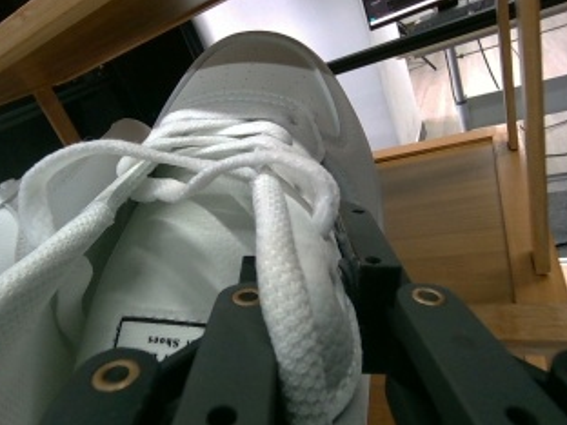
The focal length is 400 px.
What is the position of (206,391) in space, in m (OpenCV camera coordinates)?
(-0.011, 0.024, 0.054)

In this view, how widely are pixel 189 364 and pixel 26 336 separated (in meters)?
0.039

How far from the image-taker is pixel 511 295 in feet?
0.594

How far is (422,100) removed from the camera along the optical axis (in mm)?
2975

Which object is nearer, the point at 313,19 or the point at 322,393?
the point at 322,393

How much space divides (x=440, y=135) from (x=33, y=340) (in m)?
2.499

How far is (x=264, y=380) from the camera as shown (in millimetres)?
56

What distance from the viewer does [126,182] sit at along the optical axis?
0.389 feet

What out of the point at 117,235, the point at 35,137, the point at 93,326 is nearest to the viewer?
the point at 93,326

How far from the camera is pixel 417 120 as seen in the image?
2396mm

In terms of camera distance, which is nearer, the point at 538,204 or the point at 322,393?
the point at 322,393

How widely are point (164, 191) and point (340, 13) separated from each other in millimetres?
1635

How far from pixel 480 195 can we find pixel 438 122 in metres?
2.467

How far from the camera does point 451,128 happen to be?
2357 millimetres

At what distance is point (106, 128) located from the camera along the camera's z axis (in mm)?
1475

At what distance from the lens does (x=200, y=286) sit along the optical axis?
109 mm

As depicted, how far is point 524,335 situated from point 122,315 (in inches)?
6.06

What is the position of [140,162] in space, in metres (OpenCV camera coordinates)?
(-0.046, -0.016, 0.126)

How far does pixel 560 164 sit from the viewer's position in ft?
5.372

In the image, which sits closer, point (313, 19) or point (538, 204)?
point (538, 204)

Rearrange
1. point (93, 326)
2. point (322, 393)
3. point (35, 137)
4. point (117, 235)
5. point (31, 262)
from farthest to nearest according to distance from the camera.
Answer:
point (35, 137) → point (117, 235) → point (93, 326) → point (31, 262) → point (322, 393)

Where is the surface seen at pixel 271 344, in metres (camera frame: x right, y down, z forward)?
(-0.002, 0.021, 0.064)

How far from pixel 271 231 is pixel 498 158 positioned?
10.22 inches
